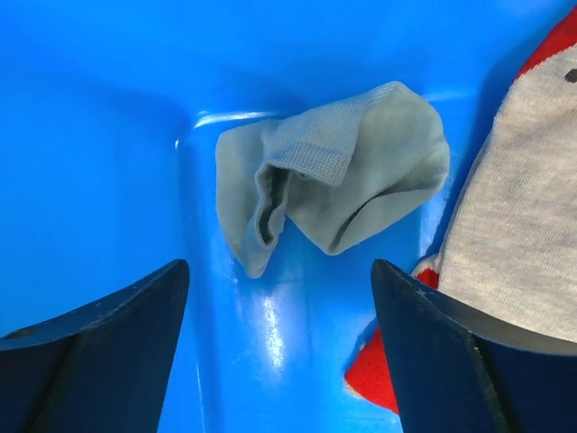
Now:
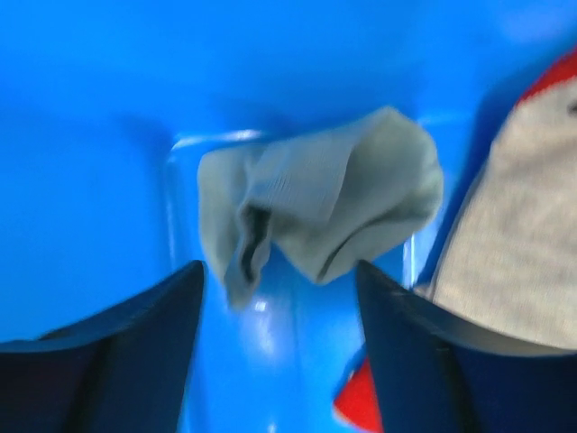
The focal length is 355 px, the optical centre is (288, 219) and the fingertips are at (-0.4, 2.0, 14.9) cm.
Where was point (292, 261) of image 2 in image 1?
[305, 233]
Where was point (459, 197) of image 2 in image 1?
[465, 172]
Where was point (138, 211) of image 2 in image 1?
[158, 186]
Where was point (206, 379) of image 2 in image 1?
[216, 356]
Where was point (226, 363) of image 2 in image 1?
[238, 339]
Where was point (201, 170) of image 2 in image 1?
[219, 147]
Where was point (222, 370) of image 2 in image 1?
[234, 345]
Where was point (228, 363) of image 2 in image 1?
[240, 339]
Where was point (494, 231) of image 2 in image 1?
[499, 199]
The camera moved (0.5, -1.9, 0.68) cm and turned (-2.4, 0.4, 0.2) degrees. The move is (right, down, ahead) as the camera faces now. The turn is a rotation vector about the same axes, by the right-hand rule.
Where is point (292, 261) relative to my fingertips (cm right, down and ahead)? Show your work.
Match in image 1: (305, 233)
Lens distortion: small
Corrected for the turn = (305, 233) rotated by (2.4, -0.4, -0.2) degrees = (303, 218)
Shift in y = 218 - 261 = -43 px
Pixels from centre = 218 - 219 = -1 px
Depth = (focal length * move down - pixels from centre * move ahead) / shift = (355 * (-1.9) - (-1) * 0.68) / (-43) = (-674.5 - (-0.68)) / (-43) = -673.82 / (-43) = 15.7 cm
Right of the camera = (x - centre x) * depth / focal length = (292 - 288) * 15.7 / 355 = 0.2 cm
Down from the camera = (y - centre y) * depth / focal length = (261 - 219) * 15.7 / 355 = 1.9 cm
From the fingertips = (right, down, depth) - fingertips = (0.2, 1.9, 15.7) - (-0.4, 2.0, 14.9) = (0.6, -0.1, 0.8) cm
Between the fingers? maybe
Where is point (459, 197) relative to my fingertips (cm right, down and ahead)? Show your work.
Match in image 1: (465, 172)
Lens distortion: small
Corrected for the turn = (465, 172) rotated by (2.4, -0.4, -0.2) degrees = (463, 156)
Shift in y = 156 - 197 = -41 px
Pixels from centre = 156 - 219 = -63 px
Depth = (focal length * move down - pixels from centre * move ahead) / shift = (355 * (-1.9) - (-63) * 0.68) / (-41) = (-674.5 - (-42.84)) / (-41) = -631.66 / (-41) = 15.4 cm
Right of the camera = (x - centre x) * depth / focal length = (459 - 288) * 15.4 / 355 = 7.4 cm
Down from the camera = (y - centre y) * depth / focal length = (197 - 219) * 15.4 / 355 = -1.0 cm
From the fingertips = (right, down, depth) - fingertips = (7.4, -1.0, 15.4) - (-0.4, 2.0, 14.9) = (7.8, -3.0, 0.5) cm
Between the fingers? no
